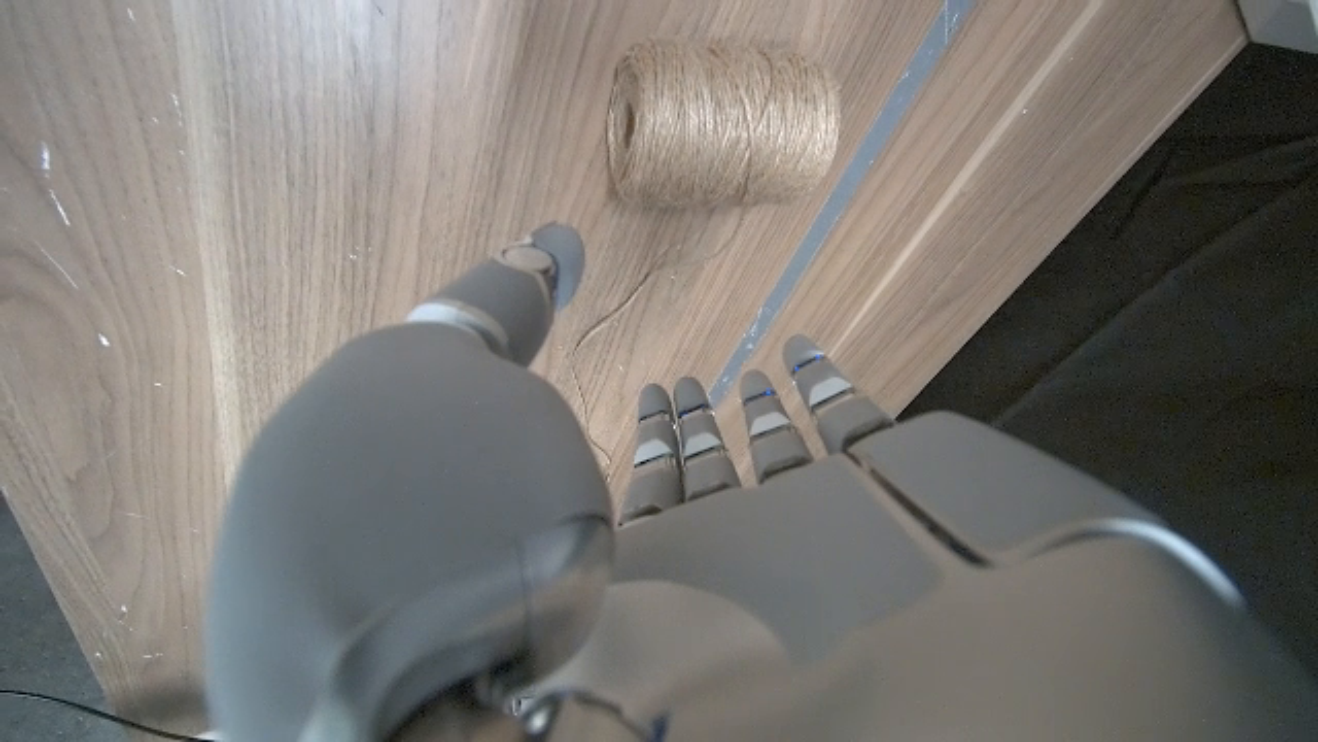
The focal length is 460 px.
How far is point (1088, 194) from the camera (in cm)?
40.2
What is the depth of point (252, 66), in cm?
20.1
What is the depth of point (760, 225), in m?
0.327
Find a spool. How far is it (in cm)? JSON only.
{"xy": [721, 135], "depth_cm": 21.8}
